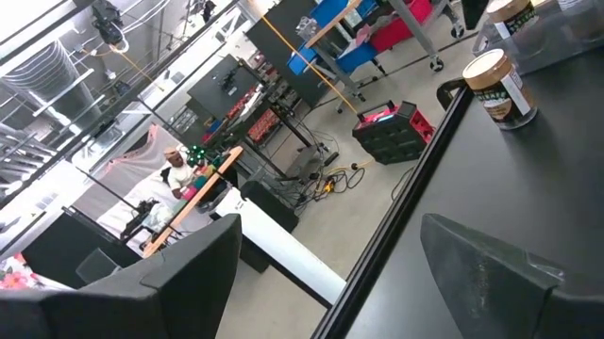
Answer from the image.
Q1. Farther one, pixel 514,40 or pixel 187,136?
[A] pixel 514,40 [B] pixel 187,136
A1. B

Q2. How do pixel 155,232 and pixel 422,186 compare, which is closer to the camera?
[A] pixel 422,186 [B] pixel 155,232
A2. A

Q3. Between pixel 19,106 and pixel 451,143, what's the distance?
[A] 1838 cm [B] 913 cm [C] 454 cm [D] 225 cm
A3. C

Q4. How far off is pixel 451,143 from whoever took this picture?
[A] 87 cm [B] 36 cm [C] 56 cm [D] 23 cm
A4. C

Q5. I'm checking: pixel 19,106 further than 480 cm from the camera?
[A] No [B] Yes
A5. A

